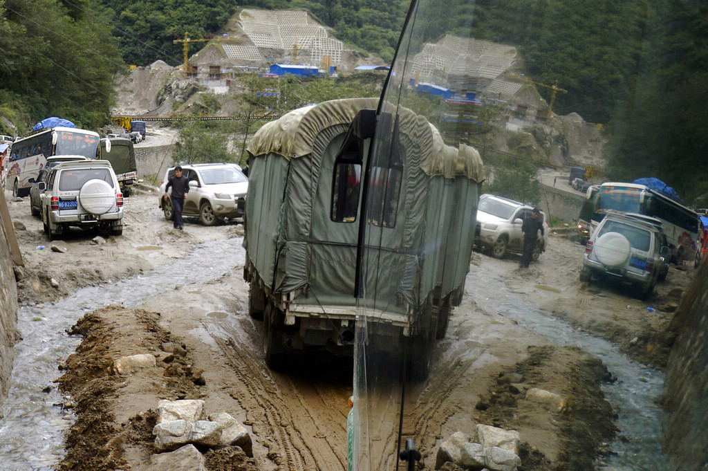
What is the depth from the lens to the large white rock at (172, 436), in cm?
530.1
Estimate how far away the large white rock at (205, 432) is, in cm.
529.7
